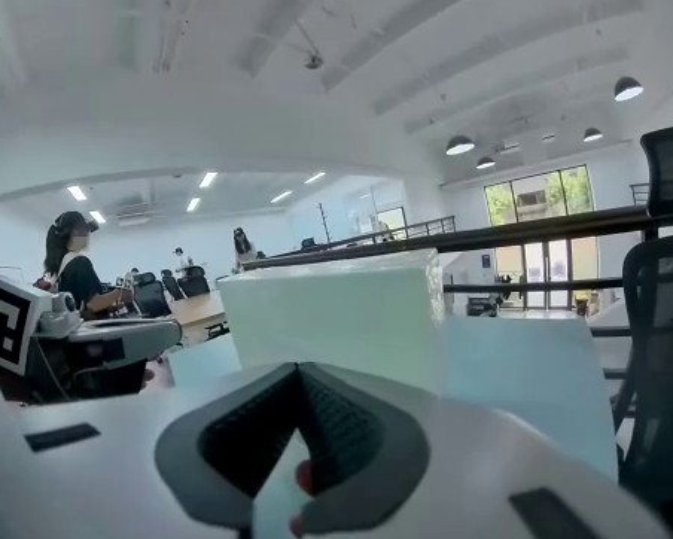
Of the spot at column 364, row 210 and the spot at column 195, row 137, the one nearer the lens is the spot at column 195, row 137.
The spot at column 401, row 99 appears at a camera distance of 377 cm.
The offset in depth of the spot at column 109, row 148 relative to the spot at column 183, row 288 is -96 cm.
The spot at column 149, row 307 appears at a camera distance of 250 cm.
